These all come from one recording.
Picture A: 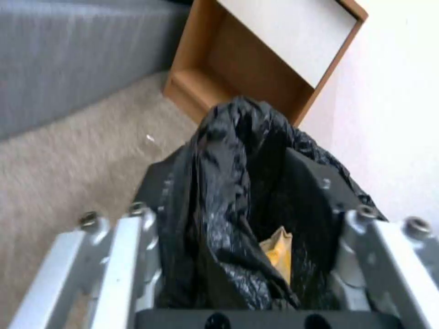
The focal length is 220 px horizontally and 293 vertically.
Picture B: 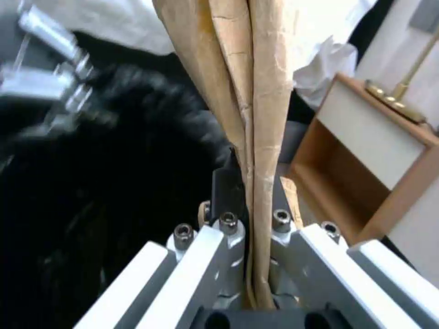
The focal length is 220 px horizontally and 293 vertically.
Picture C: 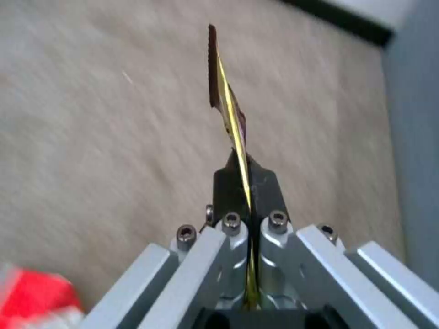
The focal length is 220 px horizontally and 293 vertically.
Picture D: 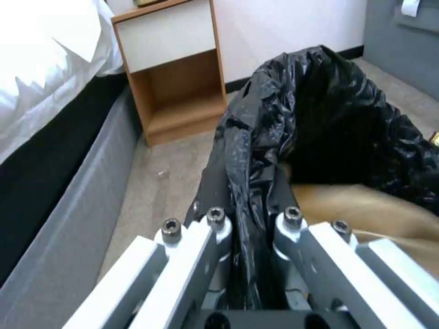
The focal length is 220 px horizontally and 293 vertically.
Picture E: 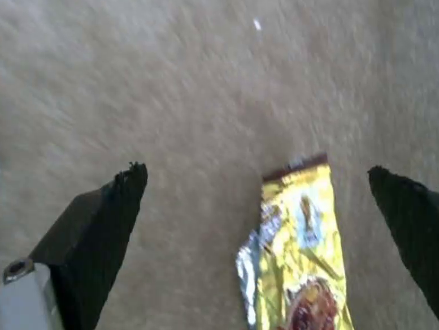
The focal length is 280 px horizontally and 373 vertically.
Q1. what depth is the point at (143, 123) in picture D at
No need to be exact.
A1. Estimated at 1010 mm.

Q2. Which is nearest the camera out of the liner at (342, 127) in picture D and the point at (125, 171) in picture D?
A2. The liner at (342, 127) in picture D, it seems.

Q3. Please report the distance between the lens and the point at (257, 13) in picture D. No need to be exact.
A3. Maybe 1167 mm.

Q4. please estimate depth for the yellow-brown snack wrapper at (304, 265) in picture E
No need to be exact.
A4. The camera is 177 mm from the yellow-brown snack wrapper at (304, 265) in picture E.

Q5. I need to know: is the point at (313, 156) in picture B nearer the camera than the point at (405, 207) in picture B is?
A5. No.

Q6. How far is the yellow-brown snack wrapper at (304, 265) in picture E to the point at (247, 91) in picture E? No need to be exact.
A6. Approximately 115 mm.

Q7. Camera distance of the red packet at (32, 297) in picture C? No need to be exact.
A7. Roughly 244 mm from the viewpoint.

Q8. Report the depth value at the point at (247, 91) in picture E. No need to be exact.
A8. That's 231 mm.

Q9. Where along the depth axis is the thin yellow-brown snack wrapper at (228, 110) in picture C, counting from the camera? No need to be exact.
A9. Maybe 134 mm.

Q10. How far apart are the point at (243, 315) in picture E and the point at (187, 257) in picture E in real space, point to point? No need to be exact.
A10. It's about 48 mm.

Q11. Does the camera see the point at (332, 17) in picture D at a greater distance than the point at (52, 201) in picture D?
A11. Yes.

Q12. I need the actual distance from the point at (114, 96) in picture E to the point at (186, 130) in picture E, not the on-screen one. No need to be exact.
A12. Around 55 mm, point to point.

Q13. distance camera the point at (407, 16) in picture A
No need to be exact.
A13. That's 727 mm.

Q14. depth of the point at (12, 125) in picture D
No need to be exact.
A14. 434 mm or so.

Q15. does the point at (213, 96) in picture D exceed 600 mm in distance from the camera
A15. Yes.

